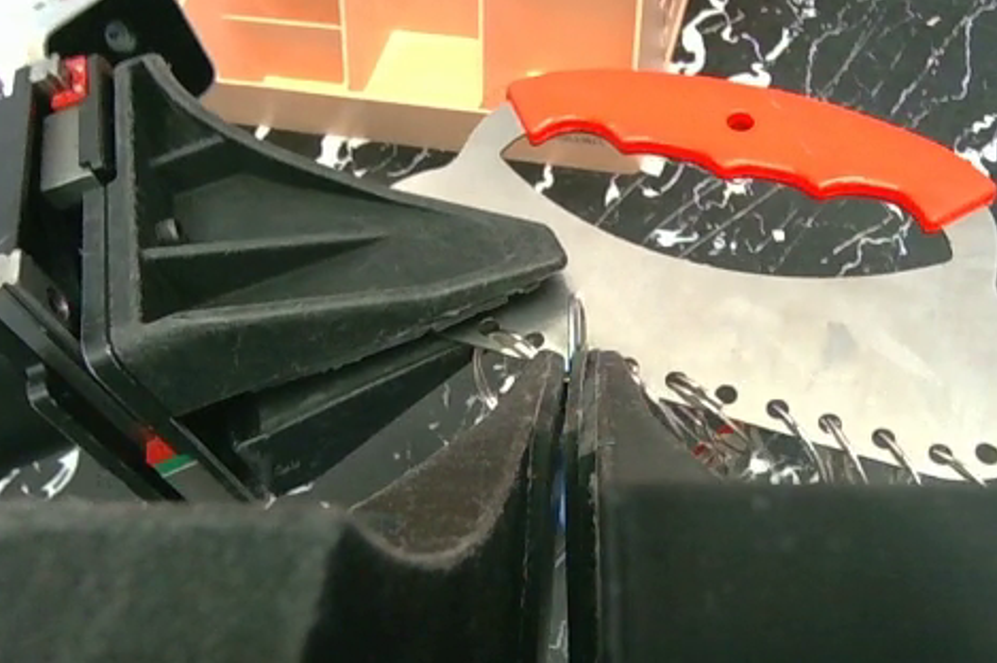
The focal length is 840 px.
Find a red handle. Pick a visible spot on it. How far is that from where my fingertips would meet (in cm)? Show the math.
Where the fingertips would meet: pixel (570, 365), depth ≈ 14.9 cm
Red handle: pixel (734, 130), depth ≈ 20.2 cm
Forward = object depth - fingertip depth = 20.2 - 14.9 = 5.3 cm
Right of the fingertips ≈ 3.7 cm
Down from the fingertips ≈ -5.1 cm
Total distance = √(forward² + right² + down²) = √(5.3² + 3.7² + (-5.1)²) = 8.2 cm
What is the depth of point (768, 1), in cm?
49.7
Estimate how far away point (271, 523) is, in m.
0.03
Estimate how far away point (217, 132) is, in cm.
18.7
